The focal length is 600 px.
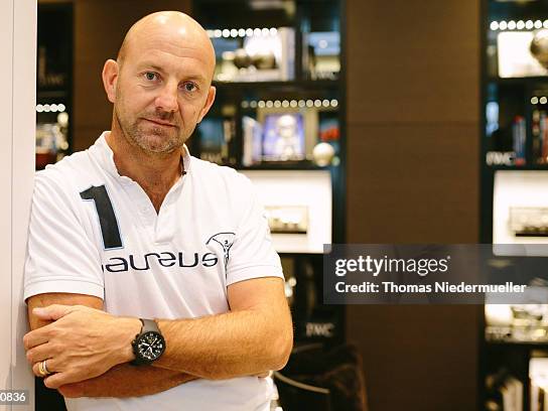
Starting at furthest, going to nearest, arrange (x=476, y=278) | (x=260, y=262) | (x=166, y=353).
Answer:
(x=476, y=278) → (x=260, y=262) → (x=166, y=353)

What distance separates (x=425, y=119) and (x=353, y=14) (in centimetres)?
68

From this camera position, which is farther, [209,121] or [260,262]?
[209,121]

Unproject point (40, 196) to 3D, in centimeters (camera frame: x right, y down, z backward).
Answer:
(-48, -2, -121)

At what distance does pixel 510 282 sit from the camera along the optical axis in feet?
10.6

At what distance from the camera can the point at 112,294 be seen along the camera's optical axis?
4.10ft

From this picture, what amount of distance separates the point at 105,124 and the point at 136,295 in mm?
2333

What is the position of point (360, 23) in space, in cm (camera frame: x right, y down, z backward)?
(46, -97, -319)

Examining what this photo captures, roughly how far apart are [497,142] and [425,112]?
1.75 ft

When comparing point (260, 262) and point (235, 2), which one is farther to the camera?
point (235, 2)

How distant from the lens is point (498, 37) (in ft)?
11.0

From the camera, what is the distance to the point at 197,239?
1.32 m

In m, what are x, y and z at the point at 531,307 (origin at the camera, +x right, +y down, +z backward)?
(1.37, 0.54, -3.19)

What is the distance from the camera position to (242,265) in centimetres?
133

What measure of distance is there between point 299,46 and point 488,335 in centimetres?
188

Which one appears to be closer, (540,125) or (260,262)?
(260,262)

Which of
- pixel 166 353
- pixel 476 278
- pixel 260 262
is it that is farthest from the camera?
pixel 476 278

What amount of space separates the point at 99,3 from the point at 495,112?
234 centimetres

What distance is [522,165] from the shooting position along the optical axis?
3160mm

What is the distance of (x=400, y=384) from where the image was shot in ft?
10.4

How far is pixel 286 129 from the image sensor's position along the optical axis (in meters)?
3.54

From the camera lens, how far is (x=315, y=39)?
11.9 feet

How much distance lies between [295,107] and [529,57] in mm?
1338
